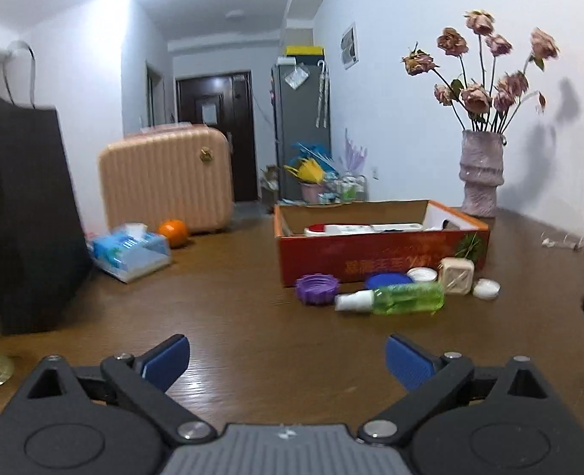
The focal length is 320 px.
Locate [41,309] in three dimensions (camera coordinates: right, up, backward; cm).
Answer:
(-32.5, -8.7, -31.1)

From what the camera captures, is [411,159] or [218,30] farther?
[218,30]

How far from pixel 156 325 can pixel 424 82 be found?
5.136 ft

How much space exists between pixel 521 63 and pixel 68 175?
123.1cm

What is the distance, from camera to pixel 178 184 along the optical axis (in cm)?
66.1

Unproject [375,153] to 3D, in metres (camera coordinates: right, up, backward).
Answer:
(0.575, 0.589, -2.116)

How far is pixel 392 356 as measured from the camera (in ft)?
0.41

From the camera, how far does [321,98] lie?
308.5 centimetres

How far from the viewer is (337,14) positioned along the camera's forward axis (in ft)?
7.80

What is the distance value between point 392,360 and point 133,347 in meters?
0.29

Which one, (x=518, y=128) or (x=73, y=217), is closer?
(x=73, y=217)

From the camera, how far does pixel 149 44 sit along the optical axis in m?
3.07

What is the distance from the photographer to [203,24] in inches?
138.91

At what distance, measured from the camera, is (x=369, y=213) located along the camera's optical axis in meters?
0.64

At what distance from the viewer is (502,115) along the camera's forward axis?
2.162ft

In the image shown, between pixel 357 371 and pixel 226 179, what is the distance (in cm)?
53.0

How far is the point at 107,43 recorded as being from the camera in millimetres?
2189

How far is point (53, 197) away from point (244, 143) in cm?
455.7

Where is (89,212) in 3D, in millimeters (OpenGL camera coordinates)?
(-1921, 272, -2593)

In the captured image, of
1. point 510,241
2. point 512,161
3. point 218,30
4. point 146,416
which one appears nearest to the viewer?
point 146,416

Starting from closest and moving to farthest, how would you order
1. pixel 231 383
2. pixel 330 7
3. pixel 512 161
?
pixel 231 383 < pixel 512 161 < pixel 330 7

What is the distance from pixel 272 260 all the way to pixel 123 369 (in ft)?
1.50
